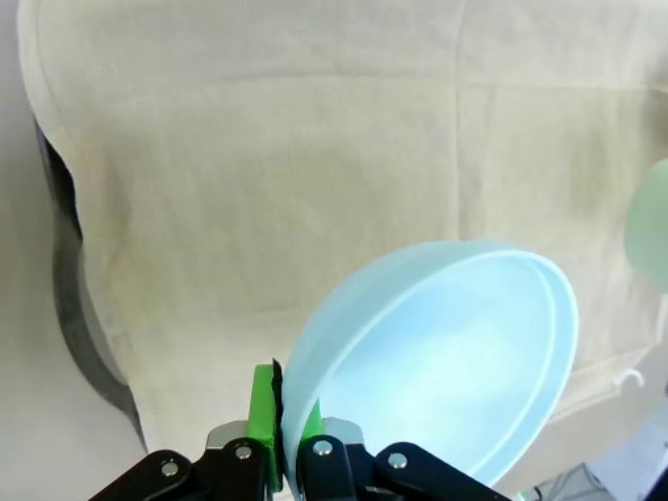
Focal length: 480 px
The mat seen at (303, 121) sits 22 cm from the camera.
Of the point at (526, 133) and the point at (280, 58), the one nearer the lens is the point at (280, 58).
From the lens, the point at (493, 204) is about 27 cm away.
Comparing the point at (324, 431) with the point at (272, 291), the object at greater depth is the point at (272, 291).
